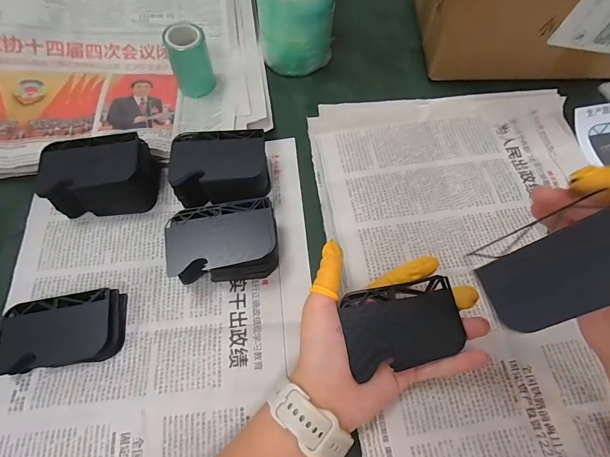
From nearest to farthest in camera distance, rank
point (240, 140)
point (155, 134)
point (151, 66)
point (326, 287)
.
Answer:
point (326, 287), point (240, 140), point (155, 134), point (151, 66)

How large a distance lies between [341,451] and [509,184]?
0.292 metres

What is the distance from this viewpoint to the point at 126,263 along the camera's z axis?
12.57 inches

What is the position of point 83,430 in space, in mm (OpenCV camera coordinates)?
(-167, 153, 262)

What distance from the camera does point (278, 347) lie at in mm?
289

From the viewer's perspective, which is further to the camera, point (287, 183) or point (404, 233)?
point (287, 183)

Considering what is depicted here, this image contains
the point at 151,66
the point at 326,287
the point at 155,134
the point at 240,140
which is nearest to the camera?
the point at 326,287

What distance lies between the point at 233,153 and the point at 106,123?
15.2cm

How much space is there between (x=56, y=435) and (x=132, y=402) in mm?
57

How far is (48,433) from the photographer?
0.260m

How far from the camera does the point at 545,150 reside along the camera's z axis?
36.9 cm

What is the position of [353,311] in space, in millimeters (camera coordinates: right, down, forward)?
(35, 60, 250)

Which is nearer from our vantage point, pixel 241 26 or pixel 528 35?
pixel 528 35

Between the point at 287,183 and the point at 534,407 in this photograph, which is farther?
the point at 287,183

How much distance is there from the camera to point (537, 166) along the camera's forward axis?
0.354m

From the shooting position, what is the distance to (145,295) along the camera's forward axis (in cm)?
31.0

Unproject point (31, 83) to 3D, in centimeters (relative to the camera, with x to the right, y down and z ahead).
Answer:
(-29.7, -15.7, 37.5)

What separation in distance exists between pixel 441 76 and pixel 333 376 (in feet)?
1.155

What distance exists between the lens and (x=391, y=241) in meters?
0.322

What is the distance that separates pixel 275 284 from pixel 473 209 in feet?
0.674

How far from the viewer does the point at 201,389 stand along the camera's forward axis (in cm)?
27.3

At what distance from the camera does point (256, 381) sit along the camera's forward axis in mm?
277

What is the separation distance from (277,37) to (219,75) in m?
0.083
